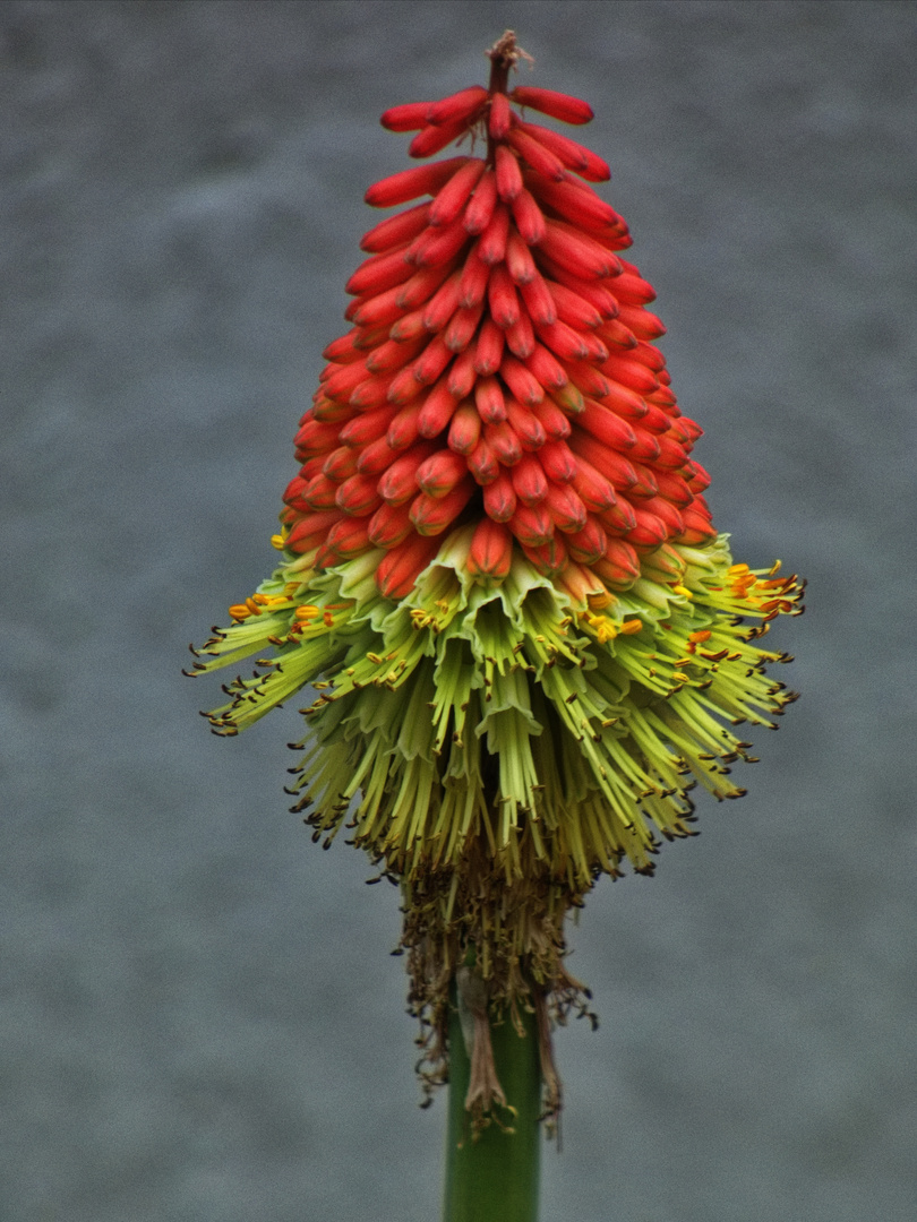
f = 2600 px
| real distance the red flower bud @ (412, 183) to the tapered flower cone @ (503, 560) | 0.06 metres |
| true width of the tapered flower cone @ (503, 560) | 0.09 metres |
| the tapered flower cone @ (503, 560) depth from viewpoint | 0.42 metres |
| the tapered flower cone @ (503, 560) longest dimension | 0.16 metres |
